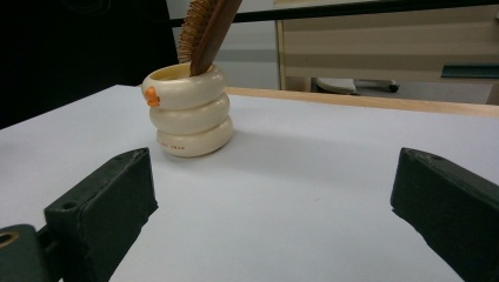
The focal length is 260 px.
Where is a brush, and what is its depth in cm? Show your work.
Pixel: (210, 17)
Endpoints: (184, 22), (222, 41)
Apparent size = sqrt((222 - 184)**2 + (41 - 22)**2) = 42 px
True size ~ 4.4 cm
Depth = focal length * true size / apparent size = 260 * 4.4 / 42 = 27.2 cm
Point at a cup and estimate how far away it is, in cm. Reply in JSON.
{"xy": [187, 99], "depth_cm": 27.9}
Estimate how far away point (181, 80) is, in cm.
27.6
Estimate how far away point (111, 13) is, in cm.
141.9
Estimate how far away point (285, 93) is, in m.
0.54
